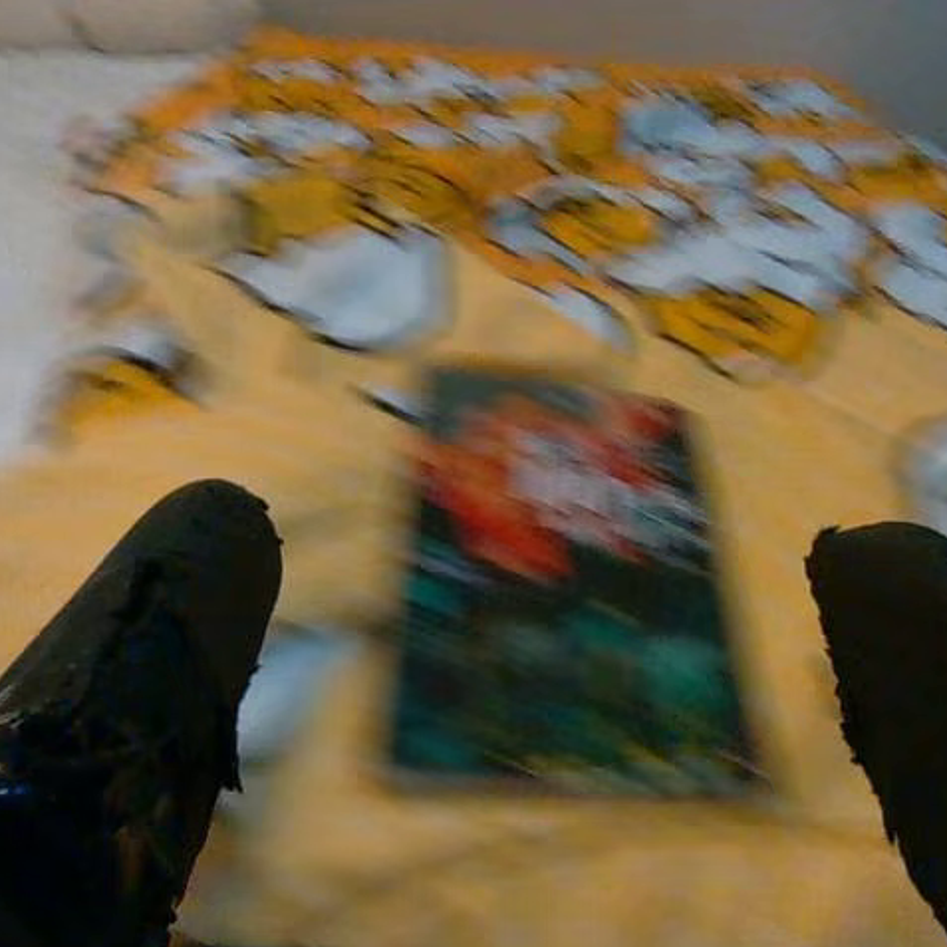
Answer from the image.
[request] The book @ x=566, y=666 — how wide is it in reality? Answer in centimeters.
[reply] 12.2 cm
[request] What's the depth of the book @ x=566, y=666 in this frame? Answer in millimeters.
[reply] 294 mm
